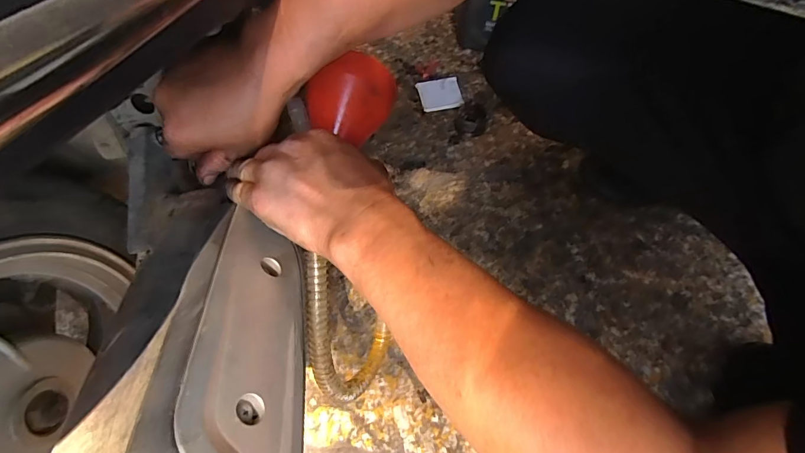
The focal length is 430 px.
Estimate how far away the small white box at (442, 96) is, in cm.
79.3
